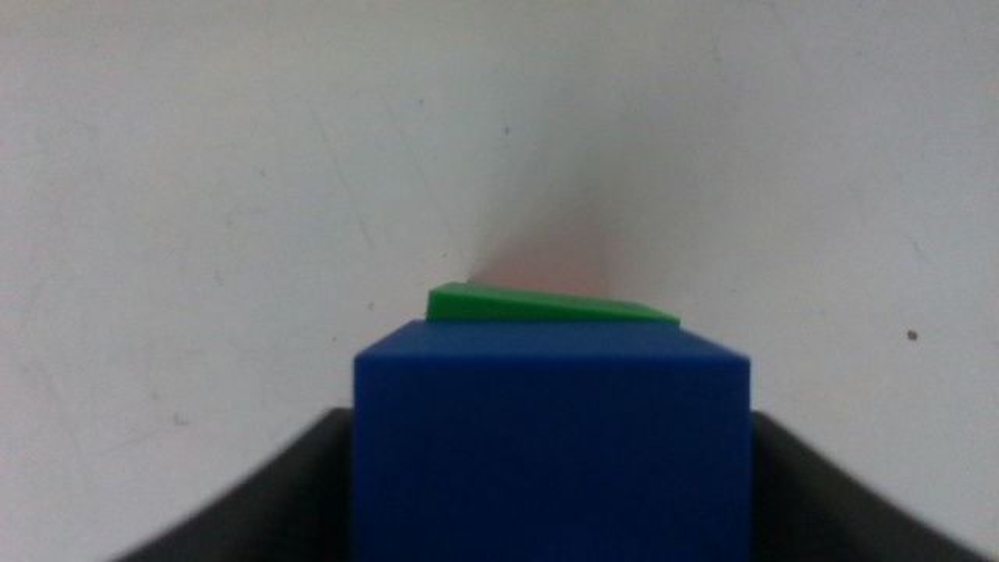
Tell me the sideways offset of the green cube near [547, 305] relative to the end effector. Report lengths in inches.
Right by 0.3 in

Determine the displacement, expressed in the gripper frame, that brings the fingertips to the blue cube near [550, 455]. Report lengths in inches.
Right by 0.1 in; up by 0.4 in; back by 0.4 in

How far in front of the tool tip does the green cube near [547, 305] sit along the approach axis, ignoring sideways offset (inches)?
3.9 in

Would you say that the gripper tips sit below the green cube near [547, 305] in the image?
Yes

